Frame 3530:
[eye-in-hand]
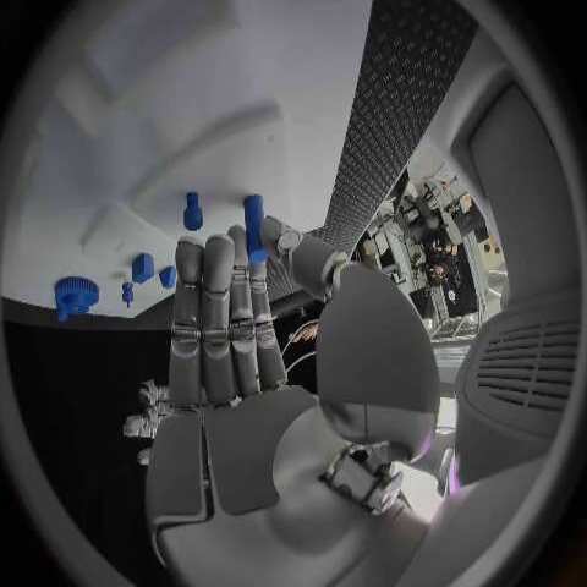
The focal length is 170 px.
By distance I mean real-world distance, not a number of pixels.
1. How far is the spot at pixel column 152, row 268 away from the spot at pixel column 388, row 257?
59.9in
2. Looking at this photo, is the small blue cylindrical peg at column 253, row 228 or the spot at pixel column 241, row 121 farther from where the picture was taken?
the small blue cylindrical peg at column 253, row 228
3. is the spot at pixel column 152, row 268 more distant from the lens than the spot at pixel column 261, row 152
yes
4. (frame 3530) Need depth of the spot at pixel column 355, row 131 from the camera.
4.1in
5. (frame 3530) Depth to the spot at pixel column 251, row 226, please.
4.6in
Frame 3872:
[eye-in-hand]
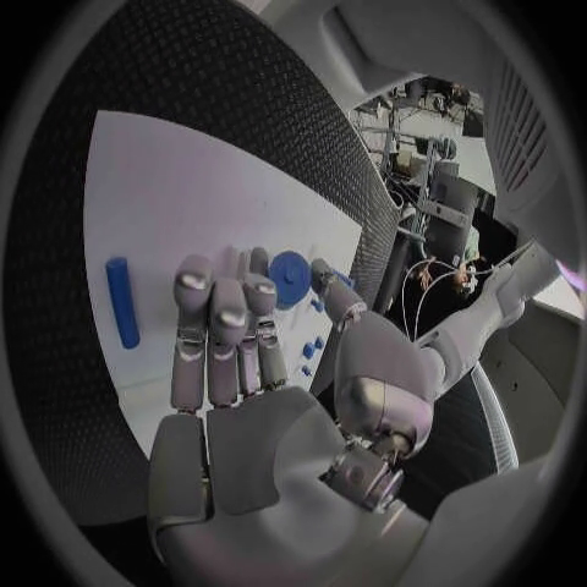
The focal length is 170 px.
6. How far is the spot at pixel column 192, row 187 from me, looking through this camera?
3.8in
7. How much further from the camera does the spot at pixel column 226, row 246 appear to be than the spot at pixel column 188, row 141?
2.0in
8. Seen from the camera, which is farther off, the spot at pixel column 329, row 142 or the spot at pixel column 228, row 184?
the spot at pixel column 329, row 142
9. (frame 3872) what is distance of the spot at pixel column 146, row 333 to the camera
4.0in
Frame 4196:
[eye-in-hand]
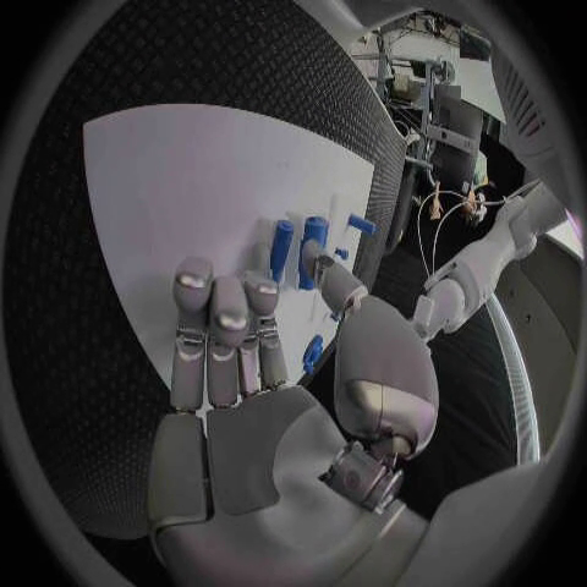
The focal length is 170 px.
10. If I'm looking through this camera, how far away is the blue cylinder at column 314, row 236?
5.9in
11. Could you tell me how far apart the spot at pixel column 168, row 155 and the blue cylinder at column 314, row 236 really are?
5.0in
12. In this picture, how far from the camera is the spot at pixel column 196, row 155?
3.0in
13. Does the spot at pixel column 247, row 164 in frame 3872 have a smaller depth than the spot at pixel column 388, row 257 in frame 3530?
yes
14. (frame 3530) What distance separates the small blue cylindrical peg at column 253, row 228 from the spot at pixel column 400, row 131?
6.1in
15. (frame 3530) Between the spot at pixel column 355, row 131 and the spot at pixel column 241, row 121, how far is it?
3.6in
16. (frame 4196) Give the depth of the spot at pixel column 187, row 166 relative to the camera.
2.9in
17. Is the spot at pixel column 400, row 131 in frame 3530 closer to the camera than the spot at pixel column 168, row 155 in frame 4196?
no
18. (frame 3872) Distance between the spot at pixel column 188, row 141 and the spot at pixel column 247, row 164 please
2.0in
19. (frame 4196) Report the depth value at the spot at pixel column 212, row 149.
3.2in
